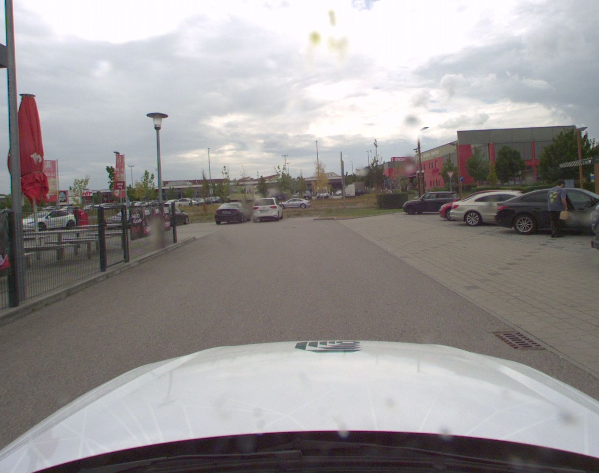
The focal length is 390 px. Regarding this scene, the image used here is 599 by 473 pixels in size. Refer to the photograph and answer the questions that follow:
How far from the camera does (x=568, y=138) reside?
34.9 m

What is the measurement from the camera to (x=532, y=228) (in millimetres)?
12163

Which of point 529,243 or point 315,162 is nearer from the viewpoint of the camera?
point 529,243

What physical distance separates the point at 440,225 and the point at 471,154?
62.0 m

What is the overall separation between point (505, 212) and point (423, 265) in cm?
634

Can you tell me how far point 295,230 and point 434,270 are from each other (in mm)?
10102

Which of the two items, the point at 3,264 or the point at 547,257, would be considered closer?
the point at 3,264

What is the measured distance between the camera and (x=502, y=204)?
1274 cm

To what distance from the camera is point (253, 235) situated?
614 inches

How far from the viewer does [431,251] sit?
32.6ft

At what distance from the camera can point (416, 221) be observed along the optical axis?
1981 cm

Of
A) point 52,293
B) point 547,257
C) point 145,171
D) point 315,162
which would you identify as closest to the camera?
point 52,293

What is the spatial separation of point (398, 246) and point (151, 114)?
857cm

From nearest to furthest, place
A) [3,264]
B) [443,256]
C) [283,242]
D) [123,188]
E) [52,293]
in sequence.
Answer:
[3,264], [52,293], [443,256], [283,242], [123,188]

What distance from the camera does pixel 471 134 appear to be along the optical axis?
7049 centimetres

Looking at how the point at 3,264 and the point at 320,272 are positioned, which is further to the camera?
the point at 320,272

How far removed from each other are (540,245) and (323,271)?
5.96 m

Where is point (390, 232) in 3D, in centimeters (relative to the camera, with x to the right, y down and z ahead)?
(356, -17, 1509)

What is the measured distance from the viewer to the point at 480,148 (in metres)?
63.8

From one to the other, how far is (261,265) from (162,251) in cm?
390

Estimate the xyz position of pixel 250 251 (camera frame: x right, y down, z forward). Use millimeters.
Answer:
(-1302, 370, 11147)

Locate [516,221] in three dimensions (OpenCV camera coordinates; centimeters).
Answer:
(710, -49, 1250)

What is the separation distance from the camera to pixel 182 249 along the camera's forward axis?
39.3 feet
